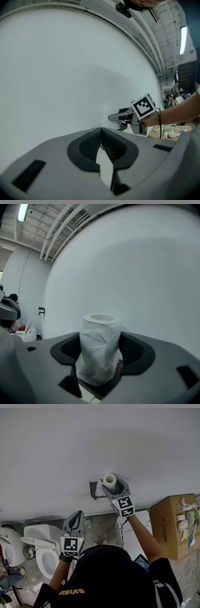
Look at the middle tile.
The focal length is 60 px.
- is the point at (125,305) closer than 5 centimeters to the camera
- No.
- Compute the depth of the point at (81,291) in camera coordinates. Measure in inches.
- 8.1 inches or so.
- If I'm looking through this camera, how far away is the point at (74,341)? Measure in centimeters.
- About 6.6 centimeters from the camera.
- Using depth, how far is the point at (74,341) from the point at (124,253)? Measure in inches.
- Close to 8.8 inches.
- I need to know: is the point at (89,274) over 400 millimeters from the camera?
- No.
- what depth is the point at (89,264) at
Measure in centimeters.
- The point at (89,264) sits about 20.5 centimeters away.
